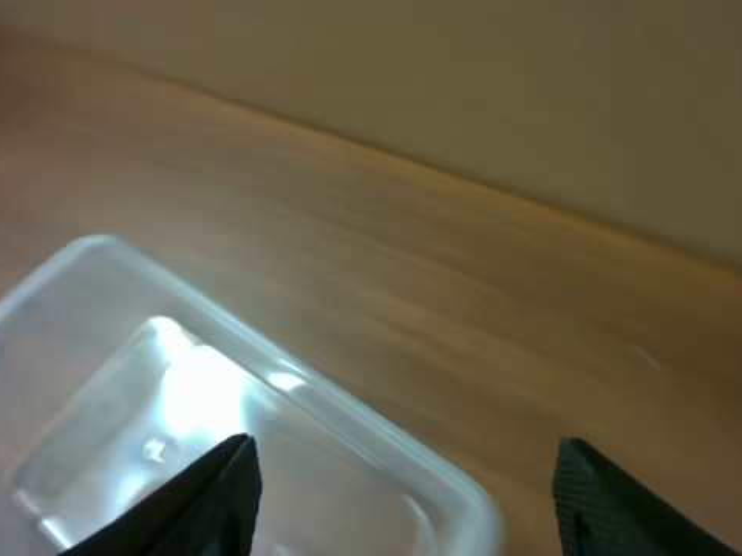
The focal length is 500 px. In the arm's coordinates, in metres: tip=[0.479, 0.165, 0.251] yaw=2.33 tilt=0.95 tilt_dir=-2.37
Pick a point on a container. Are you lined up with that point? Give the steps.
Container: at (108, 372)
Going straight down, the gripper lands at: (416, 534)
Error right in the picture ≈ -0.241 m
Error up in the picture ≈ 0.112 m
Picture right, in the arm's axes = (cos(yaw), sin(yaw)) = (cos(2.33), sin(2.33)) = (-0.688, 0.725)
Picture up, in the arm's axes = (-sin(yaw), cos(yaw)) = (-0.725, -0.688)
Move = error right × picture right + error up × picture up = -0.241 × (-0.688, 0.725) + 0.112 × (-0.725, -0.688) = (0.085, -0.252) m
New position = tip + move = (0.479, 0.165) + (0.085, -0.252) = (0.564, -0.087) m
Length of the move = √(0.085² + (-0.252)²) = 0.266 m
Lined up (within 0.02 m)? 0.266 ≥ 0.02, so no
